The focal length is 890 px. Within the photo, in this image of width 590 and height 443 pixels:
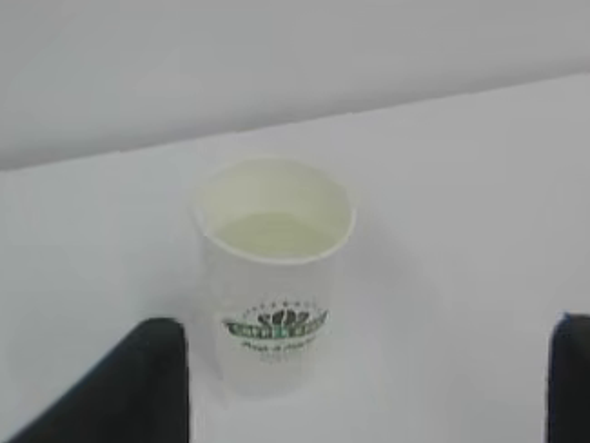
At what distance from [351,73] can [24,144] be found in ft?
0.863

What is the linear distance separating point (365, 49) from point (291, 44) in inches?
2.69

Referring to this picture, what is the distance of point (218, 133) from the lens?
0.733m

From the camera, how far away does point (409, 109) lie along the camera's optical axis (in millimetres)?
754

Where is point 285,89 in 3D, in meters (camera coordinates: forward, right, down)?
(0.727, -0.008, -0.108)

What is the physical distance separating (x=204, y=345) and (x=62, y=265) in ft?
0.380

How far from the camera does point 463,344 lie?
54.7 cm

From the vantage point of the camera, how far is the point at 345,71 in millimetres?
735

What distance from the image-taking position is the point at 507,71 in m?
0.802

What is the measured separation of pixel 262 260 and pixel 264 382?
11.1cm

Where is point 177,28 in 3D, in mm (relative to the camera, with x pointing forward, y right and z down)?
(652, -86, -142)

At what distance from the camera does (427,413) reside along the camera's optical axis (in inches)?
19.84

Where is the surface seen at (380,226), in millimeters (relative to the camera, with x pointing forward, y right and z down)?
(630, 60, 3)

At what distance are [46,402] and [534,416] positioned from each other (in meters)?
0.267

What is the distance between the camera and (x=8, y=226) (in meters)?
0.613

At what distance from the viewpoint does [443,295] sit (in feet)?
1.894

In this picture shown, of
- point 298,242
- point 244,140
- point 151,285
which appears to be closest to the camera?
point 298,242

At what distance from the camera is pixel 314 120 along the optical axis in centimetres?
73.4

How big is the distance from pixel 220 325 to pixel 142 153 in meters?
0.252

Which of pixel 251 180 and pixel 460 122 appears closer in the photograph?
pixel 251 180

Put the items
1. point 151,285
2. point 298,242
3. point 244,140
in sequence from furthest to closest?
point 244,140
point 151,285
point 298,242

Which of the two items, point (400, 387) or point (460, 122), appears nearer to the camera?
point (400, 387)

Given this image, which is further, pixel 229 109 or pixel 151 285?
pixel 229 109
